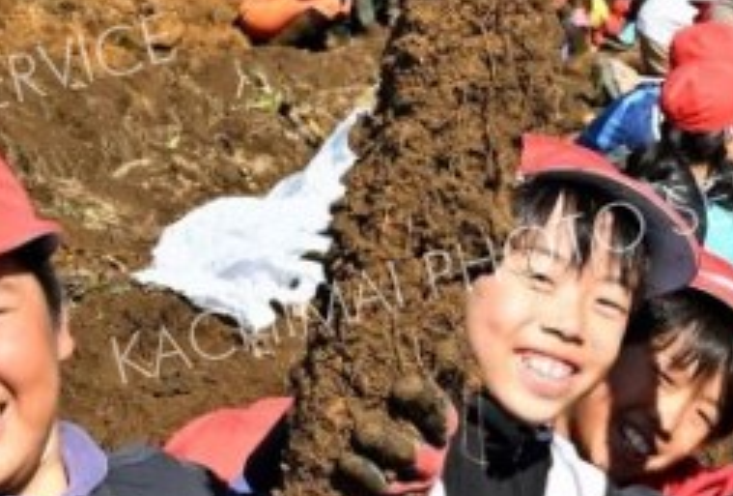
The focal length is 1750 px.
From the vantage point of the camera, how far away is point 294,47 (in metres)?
11.8

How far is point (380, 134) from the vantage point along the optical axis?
1.88 meters

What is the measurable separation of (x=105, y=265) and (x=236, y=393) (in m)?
1.40

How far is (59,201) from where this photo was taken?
7647 mm

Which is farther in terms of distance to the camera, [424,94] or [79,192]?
[79,192]

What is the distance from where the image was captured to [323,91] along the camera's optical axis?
10.4 m

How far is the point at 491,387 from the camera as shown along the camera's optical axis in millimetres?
2523

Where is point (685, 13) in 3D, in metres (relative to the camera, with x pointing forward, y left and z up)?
(8.13, -1.49, 1.10)

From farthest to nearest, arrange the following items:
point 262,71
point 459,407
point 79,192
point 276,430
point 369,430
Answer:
point 262,71, point 79,192, point 276,430, point 459,407, point 369,430

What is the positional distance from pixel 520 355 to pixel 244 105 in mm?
7273

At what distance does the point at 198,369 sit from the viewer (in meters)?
5.98

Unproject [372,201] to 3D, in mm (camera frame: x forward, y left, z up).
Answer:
(1868, -7, 49)

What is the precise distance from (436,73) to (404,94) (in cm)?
4

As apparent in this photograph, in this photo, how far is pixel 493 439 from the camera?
2517 mm

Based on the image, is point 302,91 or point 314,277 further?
point 302,91

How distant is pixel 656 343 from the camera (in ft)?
10.3

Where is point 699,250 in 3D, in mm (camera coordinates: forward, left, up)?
(2890, -555, -4)

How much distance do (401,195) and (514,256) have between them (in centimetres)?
69

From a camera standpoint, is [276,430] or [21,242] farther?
[276,430]

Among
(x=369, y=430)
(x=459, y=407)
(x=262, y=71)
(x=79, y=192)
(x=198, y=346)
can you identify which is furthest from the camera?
(x=262, y=71)

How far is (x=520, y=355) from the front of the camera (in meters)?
2.53

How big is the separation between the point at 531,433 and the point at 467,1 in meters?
0.93

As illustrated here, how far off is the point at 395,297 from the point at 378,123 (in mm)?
194
